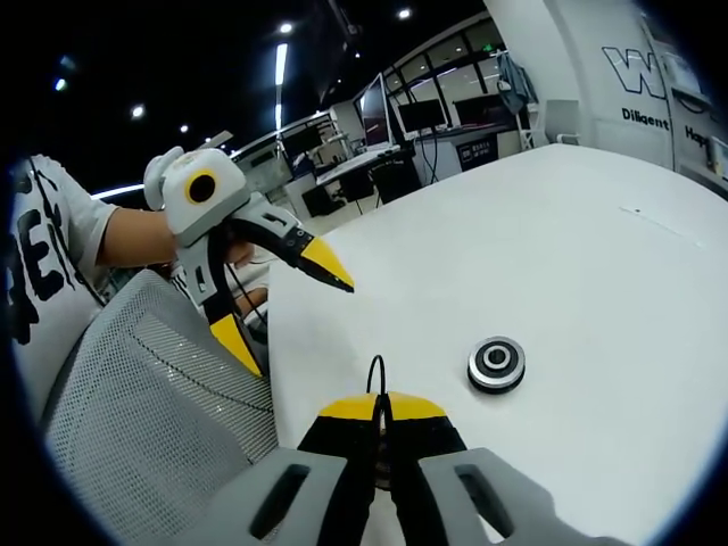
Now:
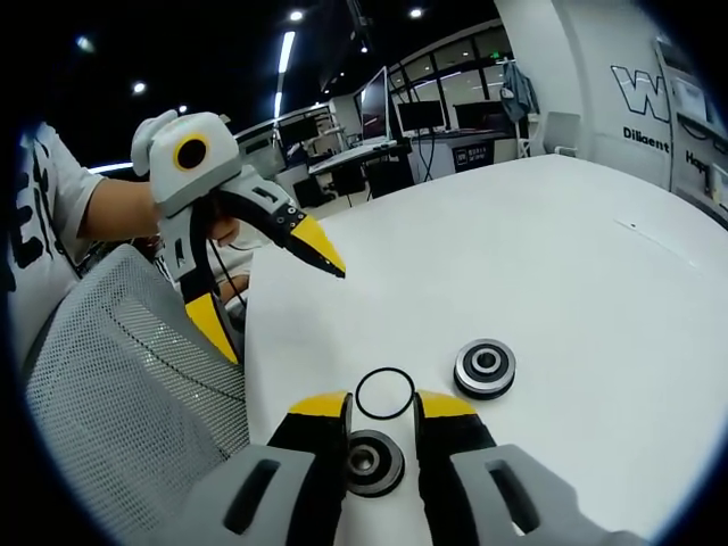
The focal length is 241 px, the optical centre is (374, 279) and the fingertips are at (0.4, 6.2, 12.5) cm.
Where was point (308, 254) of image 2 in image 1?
[319, 272]
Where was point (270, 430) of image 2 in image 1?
[296, 435]
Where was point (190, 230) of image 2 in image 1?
[208, 257]
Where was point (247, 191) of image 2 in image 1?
[257, 217]
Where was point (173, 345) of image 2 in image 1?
[197, 359]
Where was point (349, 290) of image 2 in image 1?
[362, 298]
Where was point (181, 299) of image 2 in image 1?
[205, 321]
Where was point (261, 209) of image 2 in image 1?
[271, 234]
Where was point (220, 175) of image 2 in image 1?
[230, 205]
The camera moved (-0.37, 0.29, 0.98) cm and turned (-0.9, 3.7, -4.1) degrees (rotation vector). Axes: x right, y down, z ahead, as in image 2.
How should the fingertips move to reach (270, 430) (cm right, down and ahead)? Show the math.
Match in image 1: (296, 435)
Lens distortion: too large to triangulate
Estimated depth ≈ 14.7 cm
Right of the camera ≈ -8.1 cm
Down from the camera ≈ 11.7 cm
From the fingertips = (right, down, depth) − fingertips = (-8.1, 11.7, 14.7) − (0.4, 6.2, 12.5) = (-8.5, 5.5, 2.2) cm
If I closed now, would that point be between the fingertips? no
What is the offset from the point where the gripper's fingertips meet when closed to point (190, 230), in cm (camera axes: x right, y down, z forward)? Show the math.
Match in image 1: (208, 257)
Lens distortion: too large to triangulate
Estimated depth ≈ 13.5 cm
Right of the camera ≈ -13.4 cm
Down from the camera ≈ -3.6 cm
From the fingertips = (right, down, depth) − fingertips = (-13.4, -3.6, 13.5) − (0.4, 6.2, 12.5) = (-13.8, -9.8, 1.0) cm
If I closed now, would that point be between the fingertips? no
